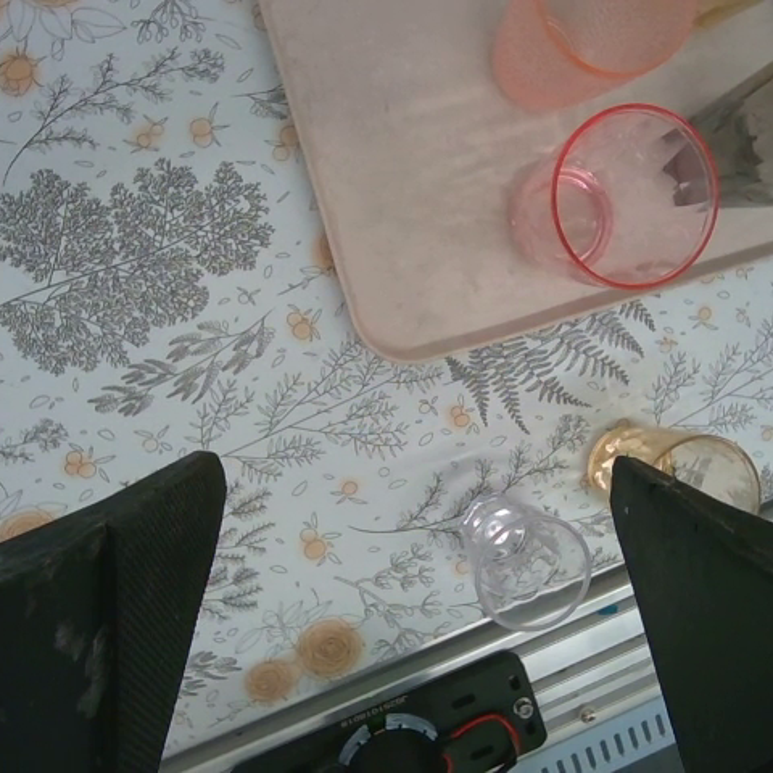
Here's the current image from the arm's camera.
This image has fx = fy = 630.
In this gripper-camera view, which is closer to the fingertips: the pink-rimmed tumbler near [564, 52] or the floral table cloth near [123, 306]?
=> the pink-rimmed tumbler
For the pink-rimmed tumbler near [564, 52], the stationary target, which direction must the pale pink tray near [413, 144] be moved horizontally in the image?
=> right
Is the floral table cloth near [123, 306] down or up from the pale pink tray near [413, 144], going by the image?
=> down
